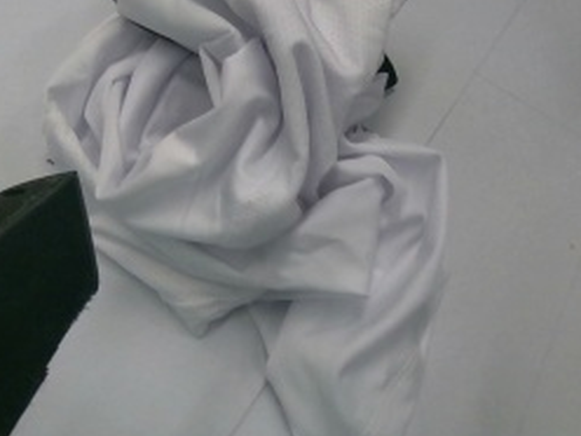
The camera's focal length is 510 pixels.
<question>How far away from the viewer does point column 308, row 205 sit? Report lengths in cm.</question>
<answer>18</answer>
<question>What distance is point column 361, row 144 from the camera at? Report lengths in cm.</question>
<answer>19</answer>
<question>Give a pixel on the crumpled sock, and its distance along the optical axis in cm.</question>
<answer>Crumpled sock not visible</answer>
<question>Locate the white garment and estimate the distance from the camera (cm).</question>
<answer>column 249, row 191, 16 cm</answer>
